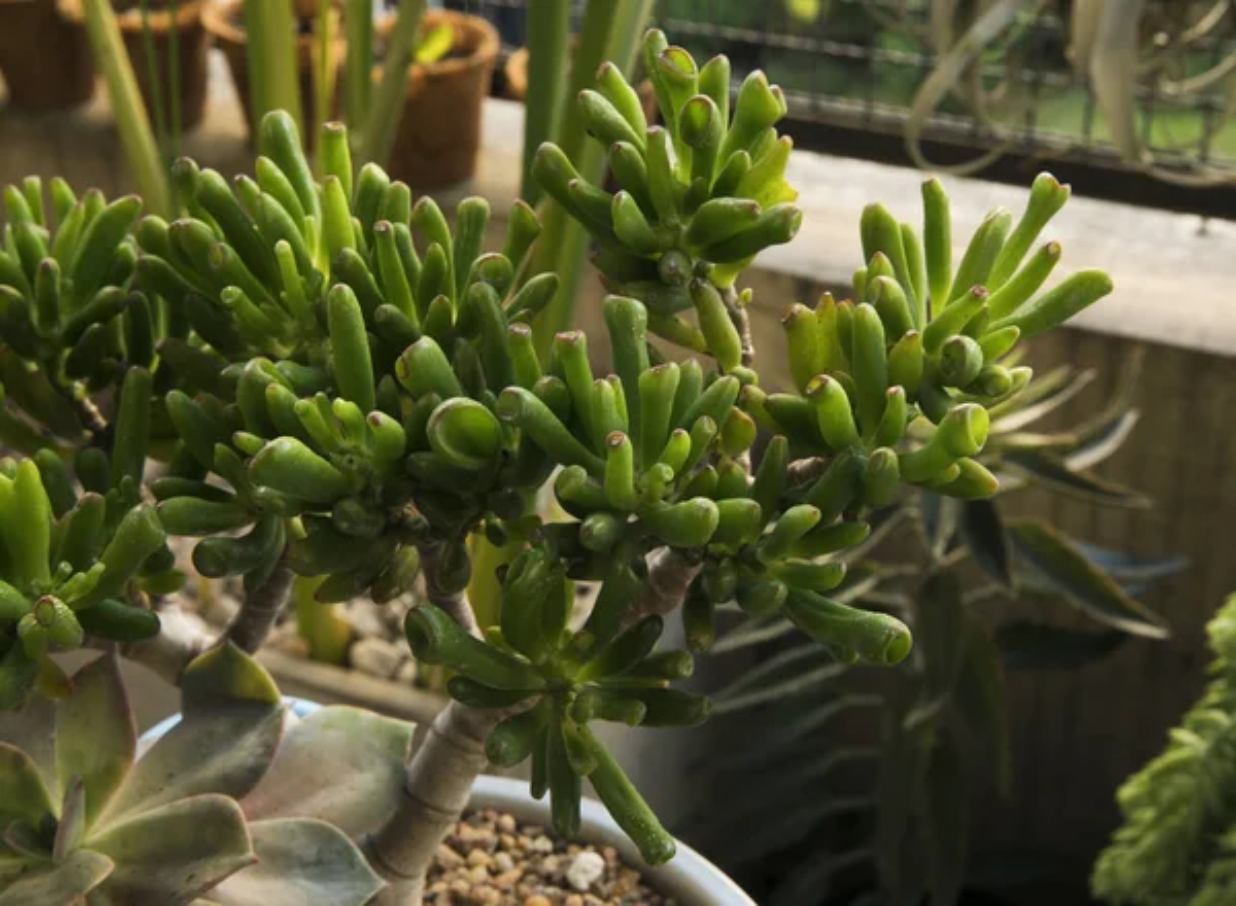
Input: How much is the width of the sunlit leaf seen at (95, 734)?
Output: 2 cm
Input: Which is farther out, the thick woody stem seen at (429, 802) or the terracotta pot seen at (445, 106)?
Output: The terracotta pot
